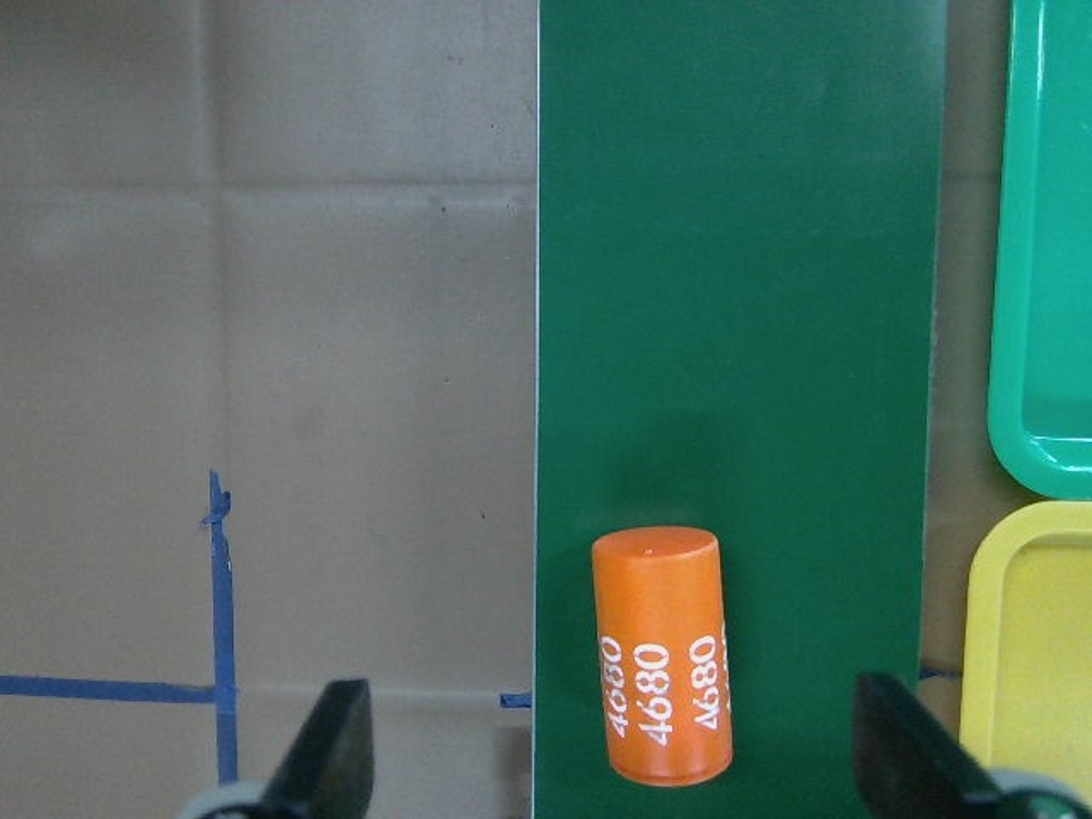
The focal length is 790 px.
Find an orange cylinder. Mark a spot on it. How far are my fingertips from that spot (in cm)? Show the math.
Where the fingertips would meet: at (609, 700), depth ≈ 16.0 cm
Orange cylinder: at (657, 572), depth ≈ 26.4 cm
Forward = object depth - fingertip depth = 26.4 - 16.0 = 10.4 cm
Right of the fingertips ≈ 2.3 cm
Down from the fingertips ≈ -0.4 cm
Straight-line distance = sqrt(forward^2 + right^2 + down^2) = sqrt(10.4^2 + 2.3^2 + (-0.4)^2) = 10.7 cm
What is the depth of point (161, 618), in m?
0.395
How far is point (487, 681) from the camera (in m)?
0.388
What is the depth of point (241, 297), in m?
0.380
